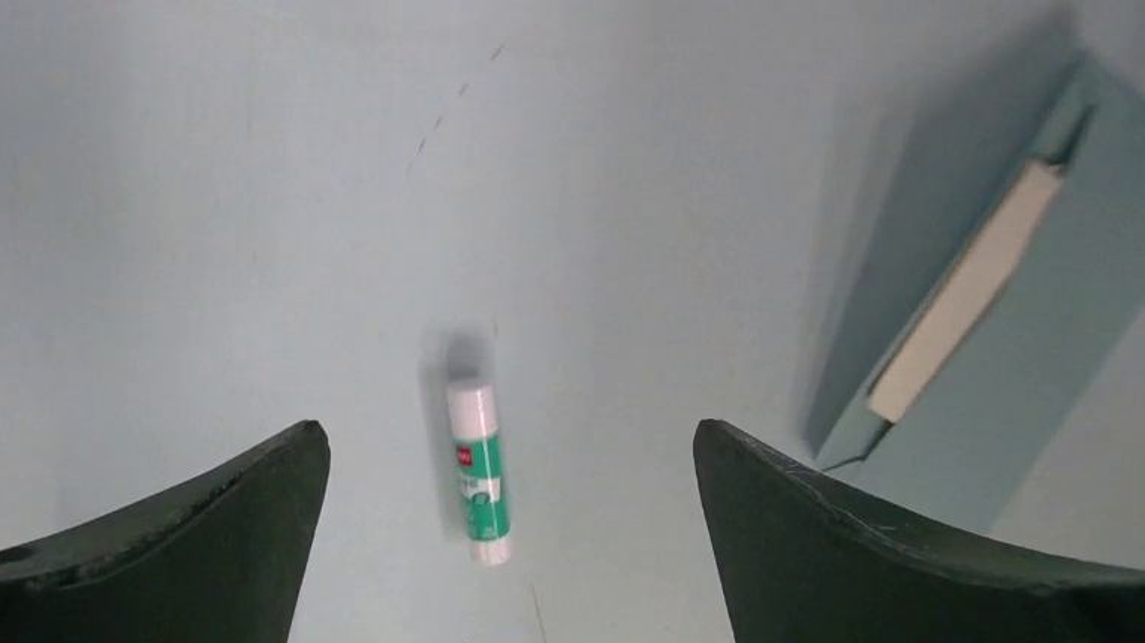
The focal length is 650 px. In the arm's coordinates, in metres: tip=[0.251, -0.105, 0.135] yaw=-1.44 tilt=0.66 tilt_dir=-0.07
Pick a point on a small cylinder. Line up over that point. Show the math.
Small cylinder: pixel (472, 407)
Going straight down, the gripper lands at: (464, 334)
Gap right in the image: about 0.001 m
Gap up in the image: about -0.028 m
Image right, in the arm's axes = (cos(yaw), sin(yaw)) = (cos(-1.44), sin(-1.44)) = (0.130, -0.991)
Image up, in the arm's axes = (-sin(yaw), cos(yaw)) = (0.991, 0.130)
Move = gap right * image right + gap up * image up = 0.001 * (0.130, -0.991) + (-0.028) * (0.991, 0.130) = (-0.028, -0.005) m
Target = tip + move = (0.251, -0.105) + (-0.028, -0.005) = (0.223, -0.110) m
Length of the move = sqrt((-0.028)^2 + (-0.005)^2) = 0.028 m
Already lined up (within 0.02 m)? 0.028 >= 0.02, so no
